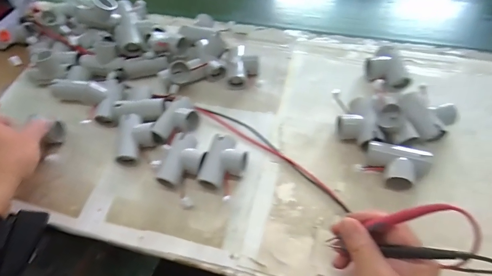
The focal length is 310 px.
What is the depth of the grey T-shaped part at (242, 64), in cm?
52.3
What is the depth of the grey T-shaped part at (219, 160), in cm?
41.8
